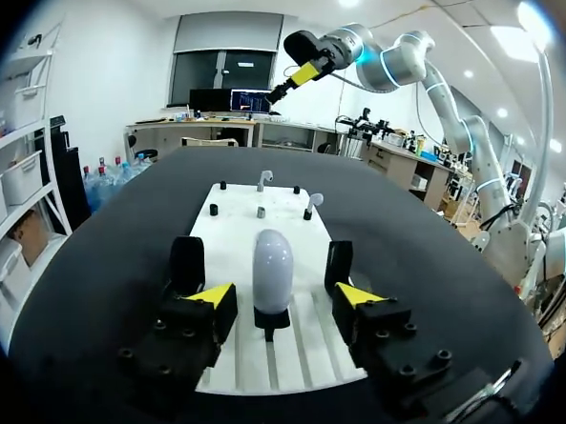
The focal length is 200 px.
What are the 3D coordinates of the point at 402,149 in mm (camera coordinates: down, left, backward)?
(-757, -1438, -2033)

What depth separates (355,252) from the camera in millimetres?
222

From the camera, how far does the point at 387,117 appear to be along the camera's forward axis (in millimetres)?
2533

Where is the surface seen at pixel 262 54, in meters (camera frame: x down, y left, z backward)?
(-2.213, 0.286, -2.182)

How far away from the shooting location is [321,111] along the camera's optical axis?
8.237ft

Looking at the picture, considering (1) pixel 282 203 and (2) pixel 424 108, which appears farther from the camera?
(2) pixel 424 108

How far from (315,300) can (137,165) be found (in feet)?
5.929

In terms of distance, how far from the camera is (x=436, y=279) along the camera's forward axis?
0.184 meters

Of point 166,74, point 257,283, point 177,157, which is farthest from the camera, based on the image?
point 166,74

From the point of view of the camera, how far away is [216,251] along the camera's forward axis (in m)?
0.187

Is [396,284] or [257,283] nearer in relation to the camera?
[257,283]

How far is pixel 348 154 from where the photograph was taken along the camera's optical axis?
7.993 feet

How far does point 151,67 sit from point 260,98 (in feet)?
5.719

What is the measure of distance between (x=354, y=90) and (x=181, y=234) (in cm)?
303.2

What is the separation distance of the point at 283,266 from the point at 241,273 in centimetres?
7.4

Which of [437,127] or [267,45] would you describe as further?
[437,127]

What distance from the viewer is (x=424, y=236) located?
10.72 inches

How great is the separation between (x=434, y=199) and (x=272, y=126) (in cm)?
225.0

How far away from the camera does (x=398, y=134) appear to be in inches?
86.03

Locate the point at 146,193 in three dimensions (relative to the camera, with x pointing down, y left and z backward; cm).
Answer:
(-3.0, 23.0, -28.1)

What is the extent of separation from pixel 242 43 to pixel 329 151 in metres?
1.997

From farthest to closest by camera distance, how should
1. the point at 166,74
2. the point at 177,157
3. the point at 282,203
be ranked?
1. the point at 166,74
2. the point at 177,157
3. the point at 282,203

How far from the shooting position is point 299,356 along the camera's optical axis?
0.342ft
